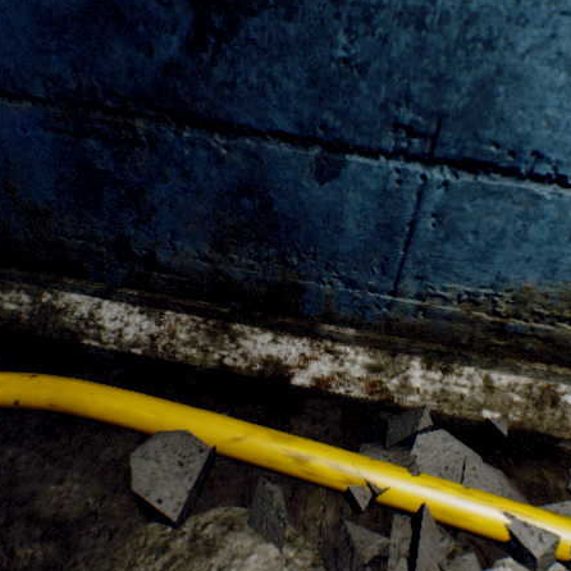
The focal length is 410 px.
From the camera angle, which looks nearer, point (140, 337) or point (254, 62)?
point (254, 62)

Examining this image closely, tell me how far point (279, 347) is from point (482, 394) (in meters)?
0.51

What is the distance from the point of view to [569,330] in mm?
879

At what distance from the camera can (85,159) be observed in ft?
3.02

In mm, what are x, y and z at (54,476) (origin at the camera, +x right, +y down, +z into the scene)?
(-464, 388, 880)

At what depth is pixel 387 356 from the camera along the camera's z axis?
39.8 inches

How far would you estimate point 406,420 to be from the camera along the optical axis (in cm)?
96

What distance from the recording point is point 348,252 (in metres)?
0.90

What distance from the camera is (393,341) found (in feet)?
3.25

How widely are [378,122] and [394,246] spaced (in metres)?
0.26

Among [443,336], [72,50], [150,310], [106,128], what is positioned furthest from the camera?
[150,310]

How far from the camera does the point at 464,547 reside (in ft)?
2.55

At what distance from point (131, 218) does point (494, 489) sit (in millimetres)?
995

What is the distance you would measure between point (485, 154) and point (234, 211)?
1.70ft

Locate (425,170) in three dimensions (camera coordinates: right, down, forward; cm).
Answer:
(27, -22, 76)

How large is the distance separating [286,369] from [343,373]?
147 millimetres

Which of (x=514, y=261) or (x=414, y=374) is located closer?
(x=514, y=261)

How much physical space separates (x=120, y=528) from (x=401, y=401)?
65 centimetres

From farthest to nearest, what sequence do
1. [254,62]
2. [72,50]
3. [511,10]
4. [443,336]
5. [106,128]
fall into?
[443,336] > [106,128] > [72,50] > [254,62] > [511,10]

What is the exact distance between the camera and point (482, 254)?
825mm

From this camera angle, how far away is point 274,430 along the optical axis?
0.92m

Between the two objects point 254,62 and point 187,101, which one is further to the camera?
point 187,101

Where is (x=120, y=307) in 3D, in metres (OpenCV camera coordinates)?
(-0.43, 0.06, 1.12)
